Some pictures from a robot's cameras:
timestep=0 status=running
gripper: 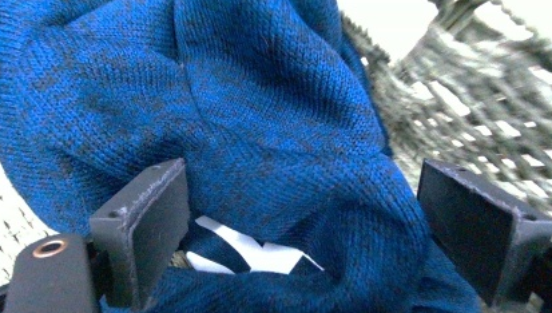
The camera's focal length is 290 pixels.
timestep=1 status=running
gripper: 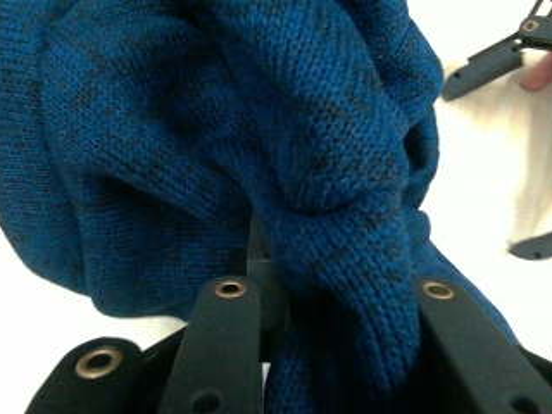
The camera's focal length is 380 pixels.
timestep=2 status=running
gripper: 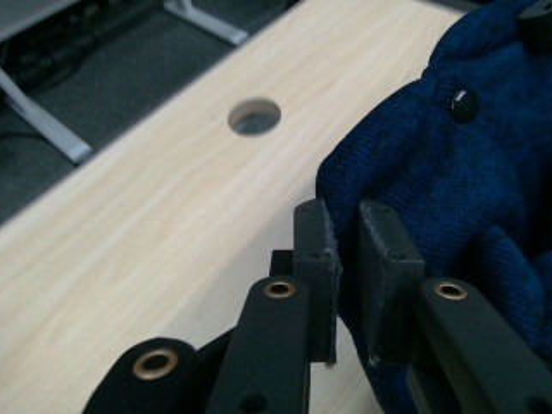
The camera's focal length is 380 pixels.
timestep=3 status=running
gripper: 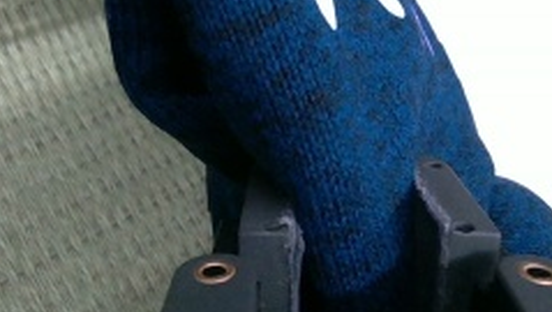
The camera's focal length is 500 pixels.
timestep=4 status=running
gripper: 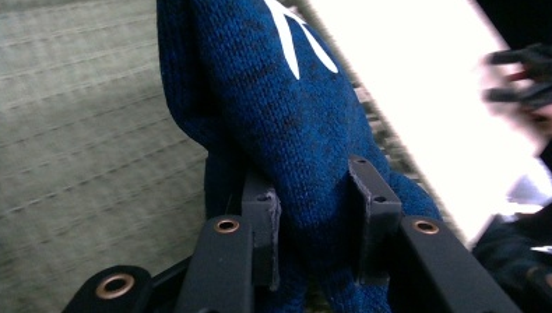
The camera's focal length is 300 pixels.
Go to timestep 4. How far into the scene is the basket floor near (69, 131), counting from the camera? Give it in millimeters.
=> 242 mm
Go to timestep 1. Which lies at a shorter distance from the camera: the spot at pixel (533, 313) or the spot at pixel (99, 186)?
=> The spot at pixel (99, 186)
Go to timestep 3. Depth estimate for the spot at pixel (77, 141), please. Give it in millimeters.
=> 368 mm
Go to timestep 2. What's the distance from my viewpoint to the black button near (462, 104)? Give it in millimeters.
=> 118 mm
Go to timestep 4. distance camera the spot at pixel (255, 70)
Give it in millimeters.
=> 83 mm
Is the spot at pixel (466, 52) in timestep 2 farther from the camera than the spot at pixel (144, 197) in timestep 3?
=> No
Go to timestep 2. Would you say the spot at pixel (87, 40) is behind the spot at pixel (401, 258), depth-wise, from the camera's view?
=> Yes
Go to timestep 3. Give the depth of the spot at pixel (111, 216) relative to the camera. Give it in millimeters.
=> 354 mm
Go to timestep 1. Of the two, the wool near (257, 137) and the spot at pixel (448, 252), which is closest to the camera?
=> The wool near (257, 137)
